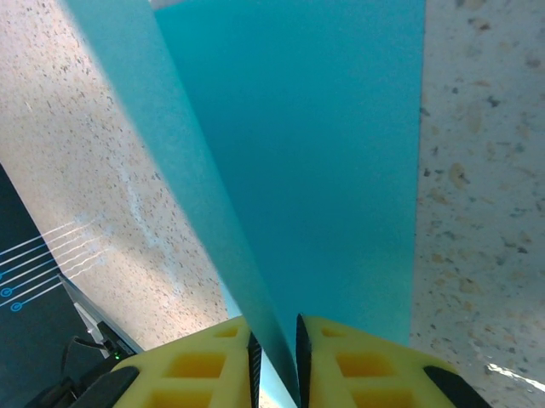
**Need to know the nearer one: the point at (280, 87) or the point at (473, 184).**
The point at (473, 184) is closest.

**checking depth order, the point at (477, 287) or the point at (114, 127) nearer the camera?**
Should be the point at (477, 287).

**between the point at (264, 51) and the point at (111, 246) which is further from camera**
My answer is the point at (111, 246).

